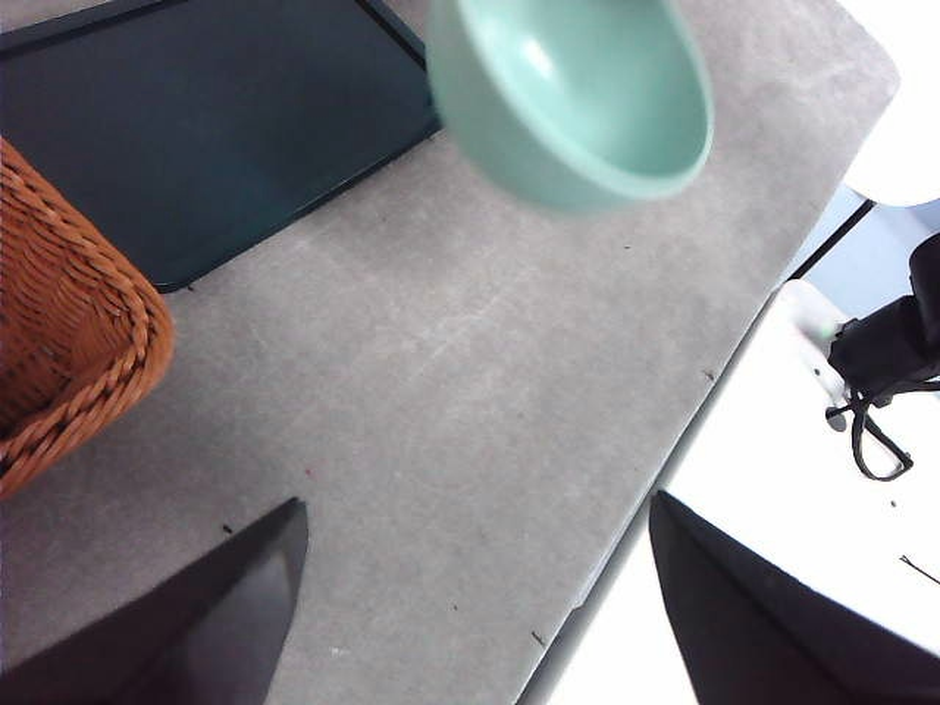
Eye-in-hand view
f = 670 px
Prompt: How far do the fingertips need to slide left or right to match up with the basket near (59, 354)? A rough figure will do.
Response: Left: 182mm.

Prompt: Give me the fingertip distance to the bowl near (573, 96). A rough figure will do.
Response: 302mm.

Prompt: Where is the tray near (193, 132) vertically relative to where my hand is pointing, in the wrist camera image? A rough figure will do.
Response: Up: 56mm.

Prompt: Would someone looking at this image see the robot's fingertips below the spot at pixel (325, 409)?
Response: Yes.

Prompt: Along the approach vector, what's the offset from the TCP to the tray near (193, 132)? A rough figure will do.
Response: 283mm.

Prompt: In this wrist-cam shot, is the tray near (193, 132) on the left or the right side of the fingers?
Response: Left.

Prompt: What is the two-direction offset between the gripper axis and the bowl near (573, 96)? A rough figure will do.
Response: Right: 50mm, up: 75mm.

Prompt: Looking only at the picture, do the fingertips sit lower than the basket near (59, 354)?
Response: Yes.

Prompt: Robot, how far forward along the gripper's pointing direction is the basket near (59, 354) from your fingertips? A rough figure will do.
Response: 165mm.

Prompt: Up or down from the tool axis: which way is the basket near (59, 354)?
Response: Down.

